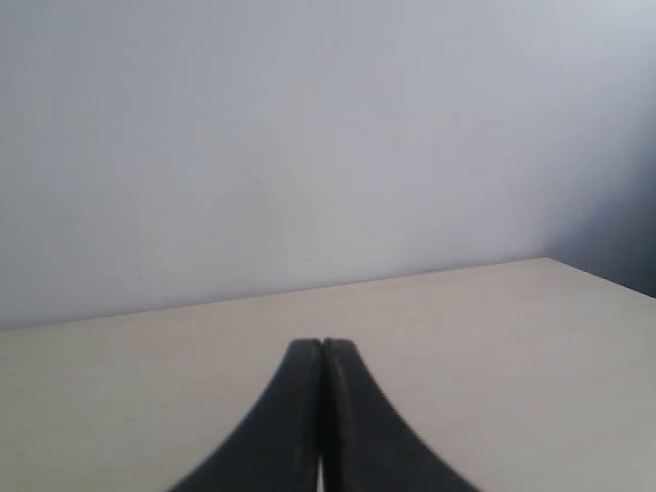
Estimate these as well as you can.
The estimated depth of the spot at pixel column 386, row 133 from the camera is 79 cm.
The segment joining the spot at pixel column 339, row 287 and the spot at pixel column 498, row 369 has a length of 27 cm.
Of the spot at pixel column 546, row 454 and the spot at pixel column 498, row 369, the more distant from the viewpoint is the spot at pixel column 498, row 369.
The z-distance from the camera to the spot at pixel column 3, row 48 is 56 cm.
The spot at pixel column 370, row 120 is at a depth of 77 cm.
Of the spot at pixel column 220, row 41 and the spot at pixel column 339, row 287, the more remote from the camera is the spot at pixel column 339, row 287.
